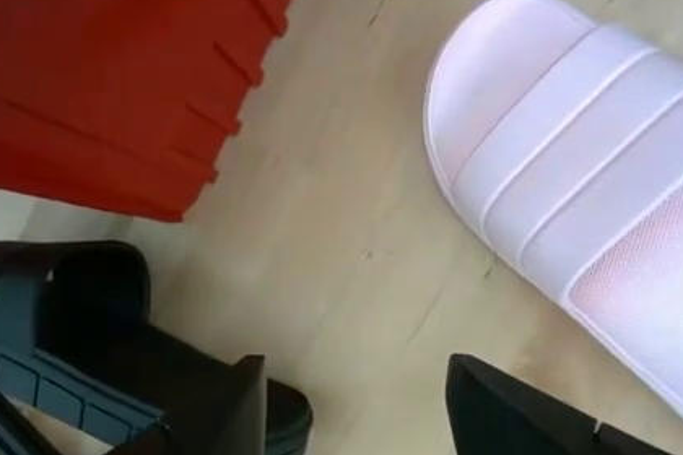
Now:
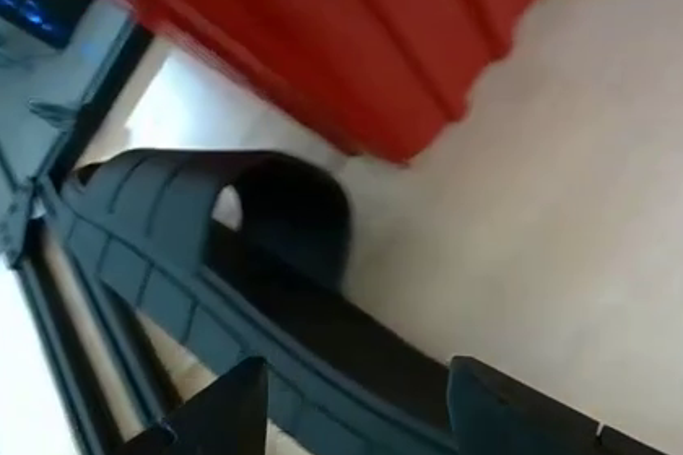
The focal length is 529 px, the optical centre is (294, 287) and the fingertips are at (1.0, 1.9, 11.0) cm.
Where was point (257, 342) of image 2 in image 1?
[95, 397]
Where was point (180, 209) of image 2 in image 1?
[10, 307]
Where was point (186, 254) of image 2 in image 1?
[23, 342]
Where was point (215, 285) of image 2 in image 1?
[49, 361]
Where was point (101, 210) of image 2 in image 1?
out of view
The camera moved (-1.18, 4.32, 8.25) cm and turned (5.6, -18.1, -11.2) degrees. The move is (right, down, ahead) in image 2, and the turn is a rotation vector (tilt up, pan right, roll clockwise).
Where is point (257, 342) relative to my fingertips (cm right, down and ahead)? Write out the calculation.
In image 1: (95, 397)
Lens distortion: small
Corrected for the turn = (95, 397) rotated by (-5.6, 18.1, 11.2) degrees = (246, 419)
Shift in y = 419 - 342 = 77 px
Pixels from centre = 419 - 287 = 132 px
Depth = (focal length * move down - pixels from centre * move ahead) / shift = (529 * 4.32 - 132 * 8.25) / 77 = (2285.28 - 1089) / 77 = 1196.28 / 77 = 15.5 cm
Right of the camera = (x - centre x) * depth / focal length = (257 - 294) * 15.5 / 529 = -1.1 cm
Down from the camera = (y - centre y) * depth / focal length = (342 - 287) * 15.5 / 529 = 1.6 cm
Offset = (right, down, depth) - fingertips = (-1.1, 1.6, 15.5) - (1.0, 1.9, 11.0) = (-2.1, -0.3, 4.5) cm
Between the fingers? no
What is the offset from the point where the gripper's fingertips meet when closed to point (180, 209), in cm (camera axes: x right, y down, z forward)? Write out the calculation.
In image 1: (10, 307)
Lens distortion: small
Corrected for the turn = (10, 307) rotated by (-5.6, 18.1, 11.2) degrees = (195, 320)
Shift in y = 320 - 209 = 111 px
Pixels from centre = 320 - 287 = 33 px
Depth = (focal length * move down - pixels from centre * move ahead) / shift = (529 * 4.32 - 33 * 8.25) / 111 = (2285.28 - 272.25) / 111 = 2013.03 / 111 = 18.1 cm
Right of the camera = (x - centre x) * depth / focal length = (180 - 294) * 18.1 / 529 = -3.9 cm
Down from the camera = (y - centre y) * depth / focal length = (209 - 287) * 18.1 / 529 = -2.7 cm
Offset = (right, down, depth) - fingertips = (-3.9, -2.7, 18.1) - (1.0, 1.9, 11.0) = (-4.9, -4.6, 7.1) cm
Between the fingers? no
